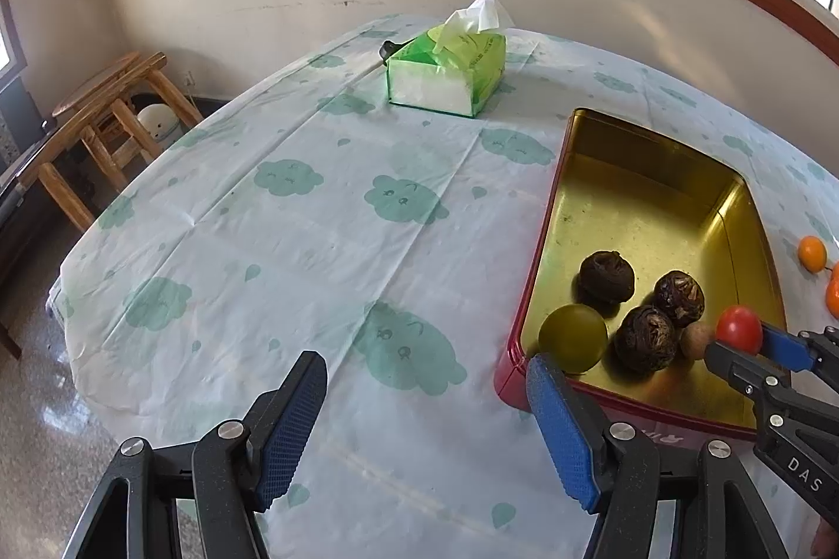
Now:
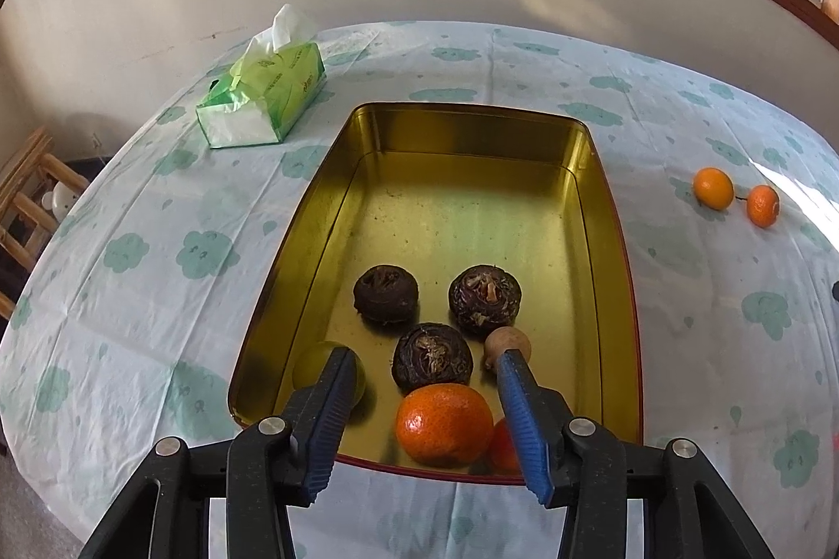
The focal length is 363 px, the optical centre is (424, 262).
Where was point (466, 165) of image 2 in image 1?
[647, 187]
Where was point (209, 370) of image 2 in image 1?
[418, 317]
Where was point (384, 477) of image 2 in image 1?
hidden
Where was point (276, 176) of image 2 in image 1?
[476, 148]
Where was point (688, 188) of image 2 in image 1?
[794, 250]
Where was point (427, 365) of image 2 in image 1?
[653, 338]
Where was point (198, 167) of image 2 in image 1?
[379, 117]
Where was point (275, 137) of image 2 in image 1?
[469, 111]
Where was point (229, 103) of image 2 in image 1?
[432, 65]
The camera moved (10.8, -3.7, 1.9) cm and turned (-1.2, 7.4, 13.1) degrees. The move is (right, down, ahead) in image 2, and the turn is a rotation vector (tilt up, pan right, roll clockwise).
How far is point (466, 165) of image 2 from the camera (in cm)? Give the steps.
In image 1: (647, 187)
Lens distortion: too large to triangulate
Estimated depth ~ 27.7 cm
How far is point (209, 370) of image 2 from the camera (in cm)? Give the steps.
In image 1: (418, 317)
Lens distortion: too large to triangulate
Estimated depth ~ 18.7 cm
